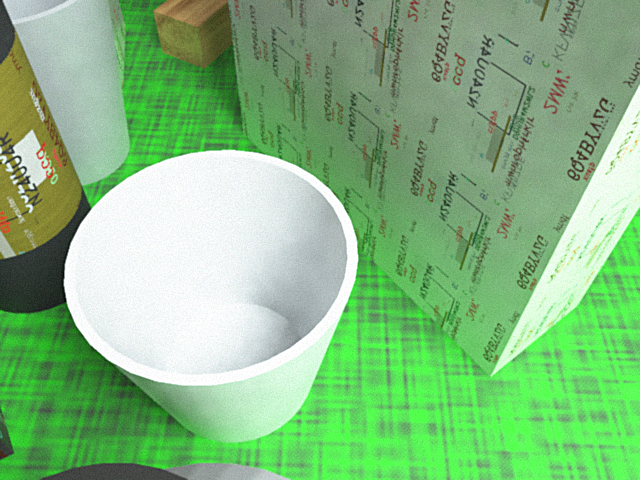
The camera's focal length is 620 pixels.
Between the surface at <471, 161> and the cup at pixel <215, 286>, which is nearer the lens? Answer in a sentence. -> Of the two, the cup at pixel <215, 286> and the surface at <471, 161>, the one nearest the camera is the surface at <471, 161>.
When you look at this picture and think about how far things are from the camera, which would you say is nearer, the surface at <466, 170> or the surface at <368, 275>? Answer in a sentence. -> Between the surface at <466, 170> and the surface at <368, 275>, the one that comes first in depth is the surface at <466, 170>.
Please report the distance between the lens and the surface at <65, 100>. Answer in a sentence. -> The surface at <65, 100> lies at roughly 27.5 centimeters from the camera.
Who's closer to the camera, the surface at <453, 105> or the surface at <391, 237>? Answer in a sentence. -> Of the surface at <453, 105> and the surface at <391, 237>, the one in front from the camera's view is the surface at <453, 105>.
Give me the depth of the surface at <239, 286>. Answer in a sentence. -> The distance between the lens and the surface at <239, 286> is 26.7 centimeters.
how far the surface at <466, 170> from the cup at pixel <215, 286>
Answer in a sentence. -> The distance separating the surface at <466, 170> and the cup at pixel <215, 286> is roughly 11.8 centimeters.
